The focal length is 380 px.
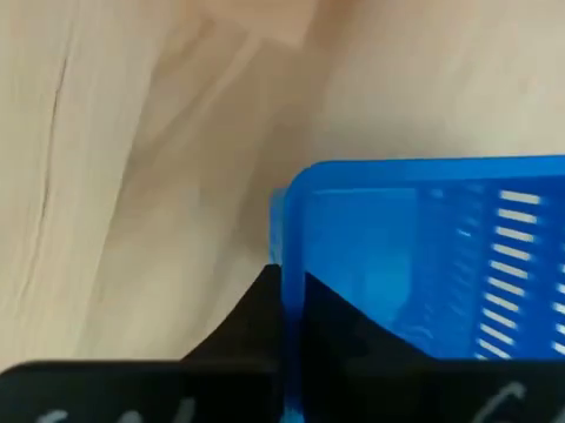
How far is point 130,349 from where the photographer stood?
0.163m

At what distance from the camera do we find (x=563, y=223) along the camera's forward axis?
0.132 m

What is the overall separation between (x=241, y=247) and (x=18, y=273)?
9.2 cm

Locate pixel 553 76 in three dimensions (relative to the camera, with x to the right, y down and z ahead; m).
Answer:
(0.104, -0.052, 0.155)

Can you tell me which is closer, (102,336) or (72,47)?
(72,47)

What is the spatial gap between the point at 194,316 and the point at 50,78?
108mm

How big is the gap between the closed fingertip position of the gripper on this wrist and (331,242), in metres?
0.052

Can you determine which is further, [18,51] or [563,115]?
[563,115]

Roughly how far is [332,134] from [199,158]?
0.052m

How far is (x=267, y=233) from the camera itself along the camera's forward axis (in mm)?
156

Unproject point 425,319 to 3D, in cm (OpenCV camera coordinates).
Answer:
(6.2, 4.7, 17.1)

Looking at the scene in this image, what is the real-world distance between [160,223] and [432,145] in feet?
0.368

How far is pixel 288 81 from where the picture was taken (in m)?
0.141

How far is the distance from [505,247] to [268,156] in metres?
0.094

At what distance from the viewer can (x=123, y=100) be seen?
13.5 cm

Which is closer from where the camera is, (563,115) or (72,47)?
(72,47)

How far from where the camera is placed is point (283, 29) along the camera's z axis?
0.136 metres

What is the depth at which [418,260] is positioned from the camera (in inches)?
6.51

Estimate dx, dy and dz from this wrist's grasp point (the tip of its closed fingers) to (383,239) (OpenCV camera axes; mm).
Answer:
(39, -8, 52)

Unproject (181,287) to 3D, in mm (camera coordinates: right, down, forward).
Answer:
(-43, 32, 158)

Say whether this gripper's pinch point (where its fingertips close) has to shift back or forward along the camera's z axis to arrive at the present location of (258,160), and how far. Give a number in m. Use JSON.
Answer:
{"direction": "forward", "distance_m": 0.038}

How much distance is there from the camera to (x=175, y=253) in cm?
15.4

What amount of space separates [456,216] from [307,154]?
0.209 feet

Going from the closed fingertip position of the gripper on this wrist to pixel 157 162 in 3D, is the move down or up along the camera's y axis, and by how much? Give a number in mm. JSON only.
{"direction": "up", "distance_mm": 38}

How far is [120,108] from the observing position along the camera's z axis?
0.135 metres
